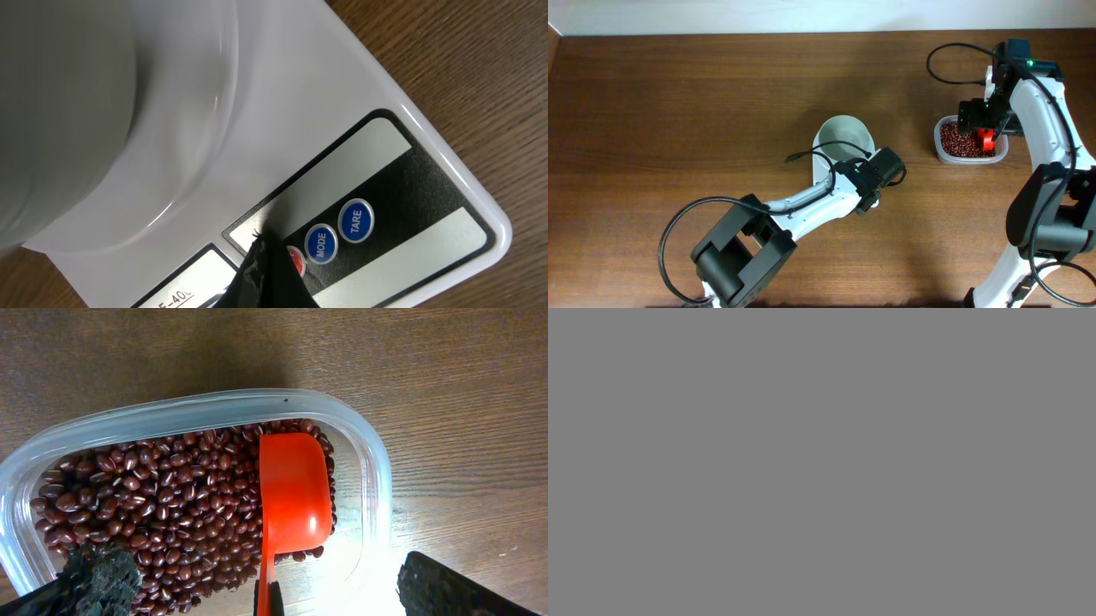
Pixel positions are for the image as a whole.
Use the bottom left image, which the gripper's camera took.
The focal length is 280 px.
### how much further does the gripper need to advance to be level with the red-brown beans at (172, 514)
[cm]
around 3.9 cm

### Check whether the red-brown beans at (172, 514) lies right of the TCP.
no

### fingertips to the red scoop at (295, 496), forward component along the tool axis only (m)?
around 0.033 m

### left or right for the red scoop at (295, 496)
right

